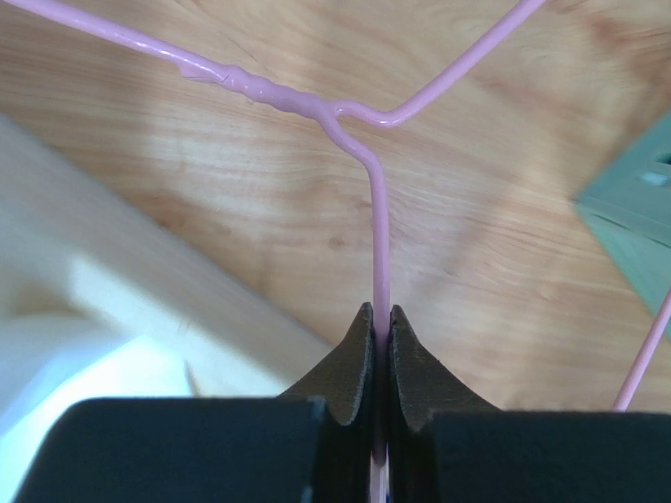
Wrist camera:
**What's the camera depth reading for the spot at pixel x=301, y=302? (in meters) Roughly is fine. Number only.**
0.22

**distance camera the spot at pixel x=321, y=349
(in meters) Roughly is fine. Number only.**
0.22

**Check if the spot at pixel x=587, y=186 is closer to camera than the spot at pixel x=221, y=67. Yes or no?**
no

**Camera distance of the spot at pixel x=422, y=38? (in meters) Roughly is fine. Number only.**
0.18

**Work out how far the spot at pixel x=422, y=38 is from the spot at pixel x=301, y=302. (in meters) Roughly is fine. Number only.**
0.13

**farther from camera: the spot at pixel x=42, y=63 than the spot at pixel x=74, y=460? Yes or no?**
yes

